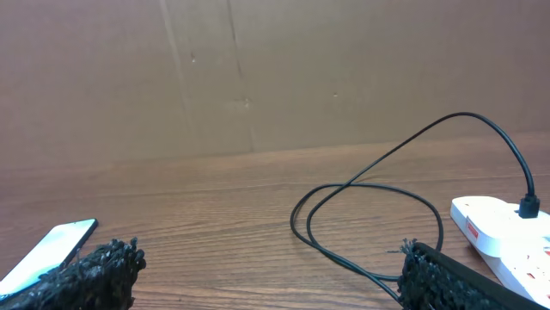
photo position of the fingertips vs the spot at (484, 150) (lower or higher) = lower
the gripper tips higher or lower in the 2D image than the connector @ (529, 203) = lower
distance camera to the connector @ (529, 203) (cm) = 26
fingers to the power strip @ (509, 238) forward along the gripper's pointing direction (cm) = 13
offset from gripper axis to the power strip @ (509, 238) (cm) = 22 right / 11 down
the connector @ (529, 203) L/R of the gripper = right
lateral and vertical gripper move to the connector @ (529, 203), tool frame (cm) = 24 right / 8 down
